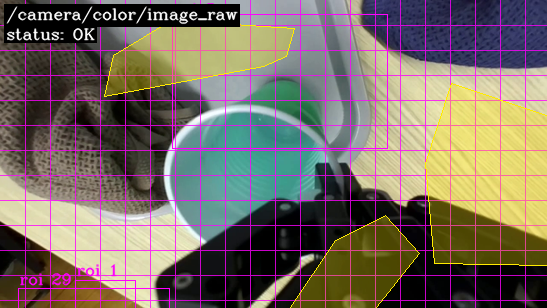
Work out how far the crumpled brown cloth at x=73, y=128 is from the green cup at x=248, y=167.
11.9 centimeters
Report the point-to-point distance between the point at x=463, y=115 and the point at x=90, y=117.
28.1 centimeters
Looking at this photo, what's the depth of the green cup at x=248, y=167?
22.6 centimeters
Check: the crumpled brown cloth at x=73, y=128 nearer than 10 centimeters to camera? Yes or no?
no
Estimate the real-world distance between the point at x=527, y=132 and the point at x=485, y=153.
3.3 centimeters
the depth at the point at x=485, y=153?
26.1 centimeters
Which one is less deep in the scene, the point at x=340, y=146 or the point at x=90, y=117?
the point at x=90, y=117
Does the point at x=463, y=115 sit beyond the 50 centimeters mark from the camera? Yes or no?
no
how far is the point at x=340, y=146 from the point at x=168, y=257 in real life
24.6 centimeters
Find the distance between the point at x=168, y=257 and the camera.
36.7 centimeters
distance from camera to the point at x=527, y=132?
24.9 centimeters
